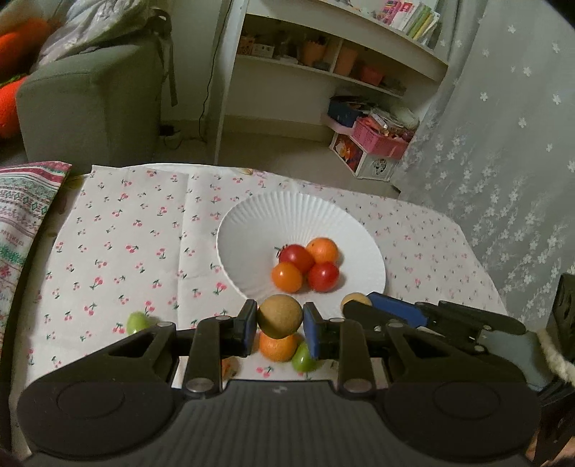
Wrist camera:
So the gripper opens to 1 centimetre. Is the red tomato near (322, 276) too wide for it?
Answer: Yes.
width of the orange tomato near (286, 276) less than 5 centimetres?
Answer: Yes.
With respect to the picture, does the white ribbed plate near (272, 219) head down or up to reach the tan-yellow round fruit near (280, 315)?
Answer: Down.
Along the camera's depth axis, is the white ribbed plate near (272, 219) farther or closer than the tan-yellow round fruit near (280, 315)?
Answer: Farther.
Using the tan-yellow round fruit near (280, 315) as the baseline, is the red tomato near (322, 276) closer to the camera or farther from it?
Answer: Farther.
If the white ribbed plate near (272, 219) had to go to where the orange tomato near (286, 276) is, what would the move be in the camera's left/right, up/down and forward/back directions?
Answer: Right: 1.7 centimetres, down: 6.8 centimetres, back: 7.6 centimetres.
